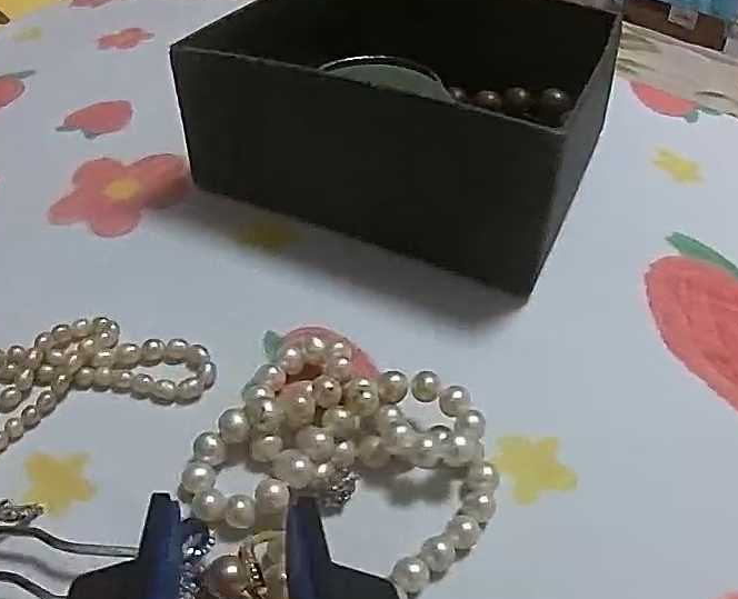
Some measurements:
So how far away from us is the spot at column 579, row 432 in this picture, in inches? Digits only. 6.7
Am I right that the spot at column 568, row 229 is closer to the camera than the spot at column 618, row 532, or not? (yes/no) No
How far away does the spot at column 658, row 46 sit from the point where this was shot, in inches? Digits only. 46.2
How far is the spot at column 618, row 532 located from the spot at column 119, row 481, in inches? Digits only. 4.8
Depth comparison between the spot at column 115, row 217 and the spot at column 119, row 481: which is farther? spot at column 115, row 217
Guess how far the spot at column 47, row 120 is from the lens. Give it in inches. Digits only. 11.4
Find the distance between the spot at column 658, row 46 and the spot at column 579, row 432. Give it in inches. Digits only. 48.8
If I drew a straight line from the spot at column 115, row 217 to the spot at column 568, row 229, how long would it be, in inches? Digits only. 6.3
